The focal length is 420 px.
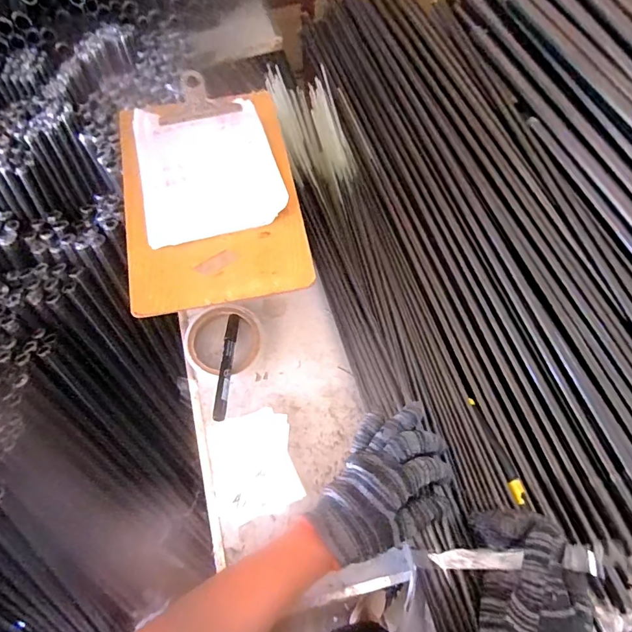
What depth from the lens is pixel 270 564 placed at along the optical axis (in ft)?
1.115

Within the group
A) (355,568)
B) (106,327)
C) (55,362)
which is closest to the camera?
(355,568)

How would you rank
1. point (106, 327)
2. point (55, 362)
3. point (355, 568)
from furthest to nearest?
point (106, 327), point (55, 362), point (355, 568)

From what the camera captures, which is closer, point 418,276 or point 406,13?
point 418,276

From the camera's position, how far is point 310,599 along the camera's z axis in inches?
16.25

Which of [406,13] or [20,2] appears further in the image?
[406,13]

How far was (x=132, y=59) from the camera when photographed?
2.267ft

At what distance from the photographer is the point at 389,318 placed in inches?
20.13

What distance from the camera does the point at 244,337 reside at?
52.3 cm

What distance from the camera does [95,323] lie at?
69.2 cm

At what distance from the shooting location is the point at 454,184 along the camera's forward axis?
605mm

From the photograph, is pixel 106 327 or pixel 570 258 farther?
pixel 106 327

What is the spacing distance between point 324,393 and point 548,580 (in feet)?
0.920

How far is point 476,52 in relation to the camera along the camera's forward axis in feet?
2.276

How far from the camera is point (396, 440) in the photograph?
0.398 meters

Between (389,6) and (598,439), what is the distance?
741 mm

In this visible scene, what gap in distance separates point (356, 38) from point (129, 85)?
1.227 ft

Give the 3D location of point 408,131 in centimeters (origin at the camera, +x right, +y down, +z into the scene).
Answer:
(13.7, -27.0, 64.8)

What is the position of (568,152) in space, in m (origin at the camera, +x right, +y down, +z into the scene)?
(0.342, -0.219, 0.597)

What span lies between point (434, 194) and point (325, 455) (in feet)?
1.261

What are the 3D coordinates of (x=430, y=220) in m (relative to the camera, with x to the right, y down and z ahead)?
(0.155, -0.128, 0.585)

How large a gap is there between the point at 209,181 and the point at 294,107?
0.241 m

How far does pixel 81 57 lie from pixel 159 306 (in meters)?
0.514
